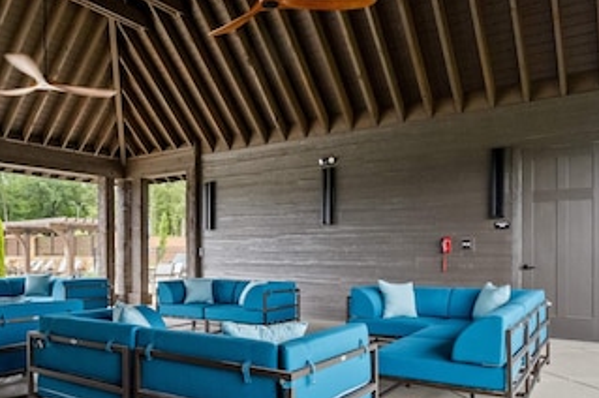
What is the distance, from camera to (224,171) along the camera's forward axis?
10.8 metres

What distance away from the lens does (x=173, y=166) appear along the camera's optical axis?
1123cm

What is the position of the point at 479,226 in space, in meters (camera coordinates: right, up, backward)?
(2.51, -0.44, -8.32)

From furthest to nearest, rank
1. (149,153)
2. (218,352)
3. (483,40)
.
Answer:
1. (149,153)
2. (483,40)
3. (218,352)

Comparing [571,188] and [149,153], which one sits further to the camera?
[149,153]

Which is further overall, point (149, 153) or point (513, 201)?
point (149, 153)

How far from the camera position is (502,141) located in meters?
8.34

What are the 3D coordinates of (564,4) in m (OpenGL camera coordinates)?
(3.06, 2.26, -7.39)

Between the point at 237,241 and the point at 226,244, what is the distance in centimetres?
29

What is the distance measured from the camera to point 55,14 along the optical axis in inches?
329

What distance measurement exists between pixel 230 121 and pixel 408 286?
5096mm

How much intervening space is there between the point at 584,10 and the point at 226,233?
6473mm

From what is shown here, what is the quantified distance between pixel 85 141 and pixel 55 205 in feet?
70.6

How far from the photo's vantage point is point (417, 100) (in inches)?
353

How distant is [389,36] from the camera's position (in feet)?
27.2

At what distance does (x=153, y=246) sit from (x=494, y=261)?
16400mm

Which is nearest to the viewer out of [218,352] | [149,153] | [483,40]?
[218,352]

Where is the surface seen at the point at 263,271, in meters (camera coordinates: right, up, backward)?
(-0.71, -1.38, -10.17)

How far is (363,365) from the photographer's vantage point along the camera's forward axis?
3.04m

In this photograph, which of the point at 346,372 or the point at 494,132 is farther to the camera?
the point at 494,132

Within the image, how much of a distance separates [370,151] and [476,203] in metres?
1.85

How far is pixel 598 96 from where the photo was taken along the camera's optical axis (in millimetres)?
7849

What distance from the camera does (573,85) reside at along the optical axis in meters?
8.02
